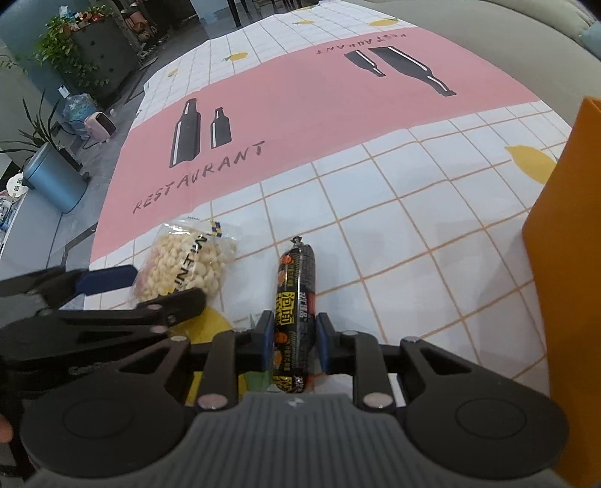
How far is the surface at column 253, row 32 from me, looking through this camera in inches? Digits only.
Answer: 20.3
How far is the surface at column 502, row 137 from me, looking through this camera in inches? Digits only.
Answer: 7.5
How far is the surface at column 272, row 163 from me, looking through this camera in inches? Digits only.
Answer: 9.6
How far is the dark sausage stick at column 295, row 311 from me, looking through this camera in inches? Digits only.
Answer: 5.3
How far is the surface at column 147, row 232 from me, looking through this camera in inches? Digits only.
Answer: 9.8
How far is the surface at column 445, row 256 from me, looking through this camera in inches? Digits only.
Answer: 6.4
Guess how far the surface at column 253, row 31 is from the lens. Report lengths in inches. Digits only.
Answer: 20.5
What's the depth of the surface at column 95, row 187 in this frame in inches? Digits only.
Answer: 48.1
